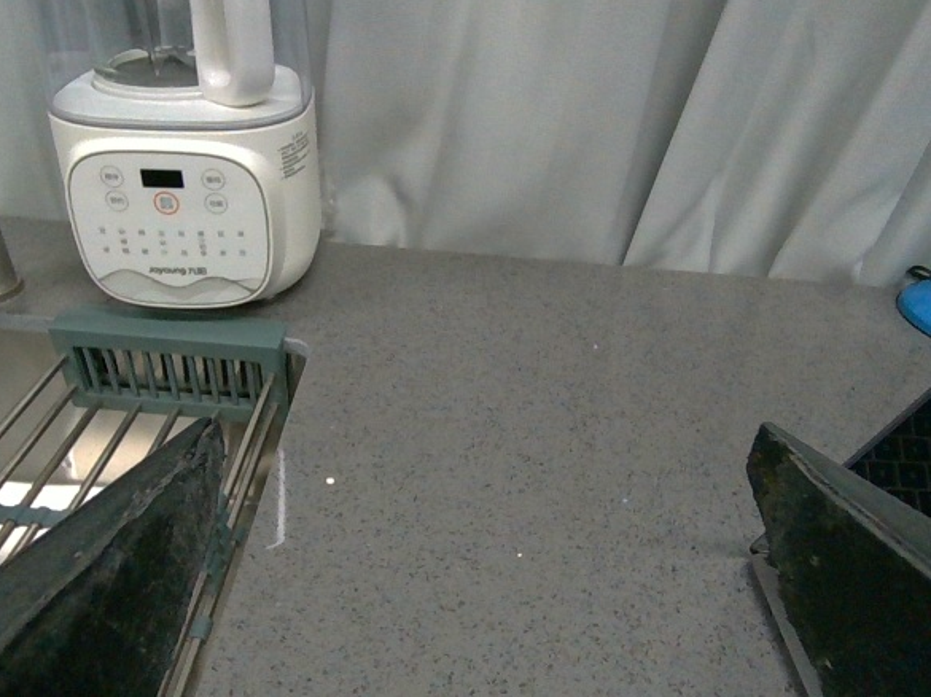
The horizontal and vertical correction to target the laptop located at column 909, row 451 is 21.0 centimetres right and 12.4 centimetres down.
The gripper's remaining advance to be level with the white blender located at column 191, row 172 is 37.4 centimetres.
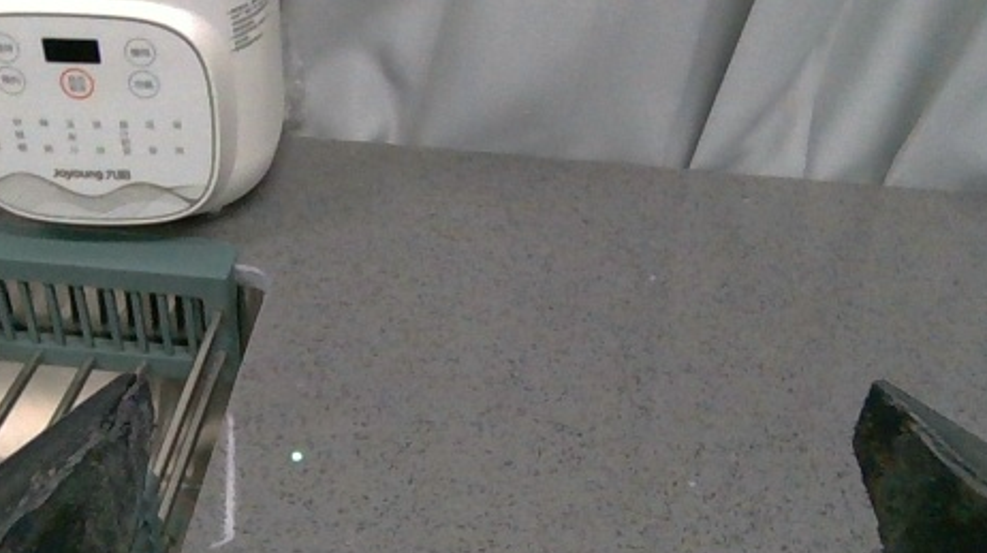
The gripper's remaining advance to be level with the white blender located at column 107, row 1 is 37.9 centimetres.
